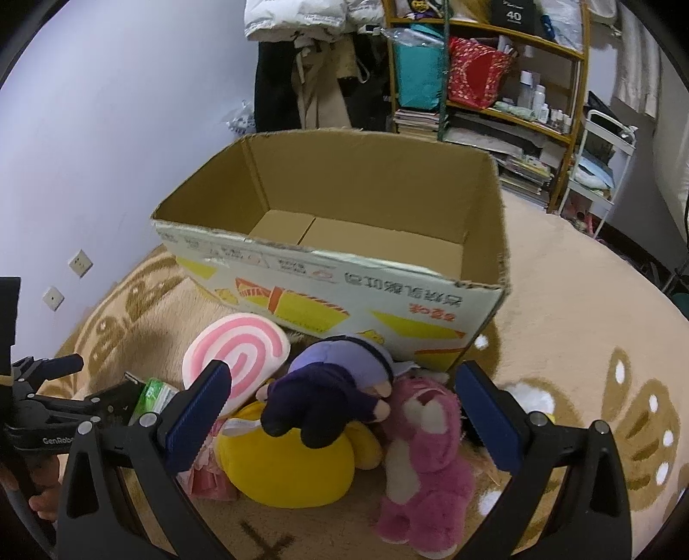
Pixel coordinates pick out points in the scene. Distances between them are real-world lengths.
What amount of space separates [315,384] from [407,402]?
0.059 meters

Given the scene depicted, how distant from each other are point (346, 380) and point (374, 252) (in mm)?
165

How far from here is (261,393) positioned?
0.153 m

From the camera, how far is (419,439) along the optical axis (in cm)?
11.7

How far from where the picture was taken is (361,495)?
0.140m

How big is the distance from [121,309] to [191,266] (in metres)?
0.210

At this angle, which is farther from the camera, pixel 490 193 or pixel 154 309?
pixel 154 309

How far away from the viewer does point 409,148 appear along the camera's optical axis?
0.199 meters

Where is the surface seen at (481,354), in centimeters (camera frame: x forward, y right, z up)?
(19.3, 11.4, -5.7)

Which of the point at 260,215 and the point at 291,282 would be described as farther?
the point at 260,215

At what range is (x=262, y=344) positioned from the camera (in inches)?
6.68

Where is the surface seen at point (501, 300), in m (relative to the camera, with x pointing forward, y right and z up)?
(0.107, 0.073, -0.007)

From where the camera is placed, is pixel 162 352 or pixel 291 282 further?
pixel 162 352

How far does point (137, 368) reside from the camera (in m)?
0.213

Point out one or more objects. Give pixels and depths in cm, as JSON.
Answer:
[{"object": "roll-cake plush", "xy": [237, 353], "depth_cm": 15.9}, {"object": "pink bear", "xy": [426, 456], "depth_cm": 11.1}, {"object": "white fluffy toy", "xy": [529, 396], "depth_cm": 13.2}, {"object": "purple doll", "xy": [331, 396], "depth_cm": 11.3}, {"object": "yellow plush", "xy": [284, 469], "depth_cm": 12.6}]

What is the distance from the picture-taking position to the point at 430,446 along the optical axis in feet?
0.364

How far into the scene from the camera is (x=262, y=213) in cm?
31.0

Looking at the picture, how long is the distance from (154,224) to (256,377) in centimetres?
13.8
